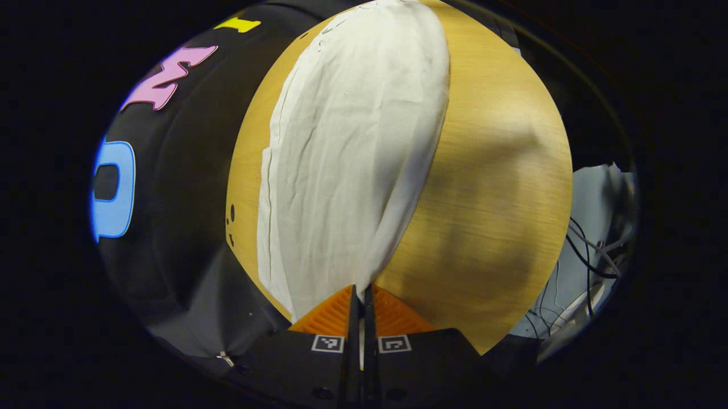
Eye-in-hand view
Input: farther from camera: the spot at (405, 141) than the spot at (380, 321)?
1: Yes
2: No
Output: 1
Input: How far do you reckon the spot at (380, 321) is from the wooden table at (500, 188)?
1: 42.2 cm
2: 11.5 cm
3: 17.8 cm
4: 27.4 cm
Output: 2
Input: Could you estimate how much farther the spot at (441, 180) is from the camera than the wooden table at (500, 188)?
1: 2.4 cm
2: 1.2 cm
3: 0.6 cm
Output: 1
